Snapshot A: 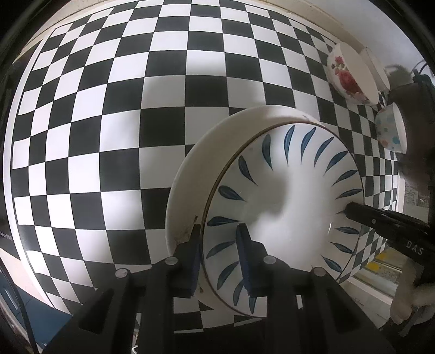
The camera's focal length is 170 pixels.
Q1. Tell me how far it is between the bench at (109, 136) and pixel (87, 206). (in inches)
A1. 3.4 inches.

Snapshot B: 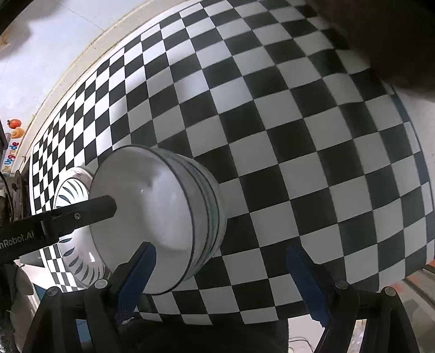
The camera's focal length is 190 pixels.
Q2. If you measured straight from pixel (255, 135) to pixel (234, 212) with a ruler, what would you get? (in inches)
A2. 3.4 inches.

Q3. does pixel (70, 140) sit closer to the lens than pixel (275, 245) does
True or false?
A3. False.

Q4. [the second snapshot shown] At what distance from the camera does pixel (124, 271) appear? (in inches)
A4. 3.0 inches.

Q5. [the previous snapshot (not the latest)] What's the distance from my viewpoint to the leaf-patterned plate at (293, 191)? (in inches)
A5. 7.0 inches.

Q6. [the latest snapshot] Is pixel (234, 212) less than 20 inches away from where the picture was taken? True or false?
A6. True.

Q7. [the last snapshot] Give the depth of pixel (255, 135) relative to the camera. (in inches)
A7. 8.0 inches.

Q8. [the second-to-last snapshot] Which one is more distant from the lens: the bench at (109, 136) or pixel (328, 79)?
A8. Pixel (328, 79).

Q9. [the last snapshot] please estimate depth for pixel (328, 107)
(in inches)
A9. 7.0 inches.

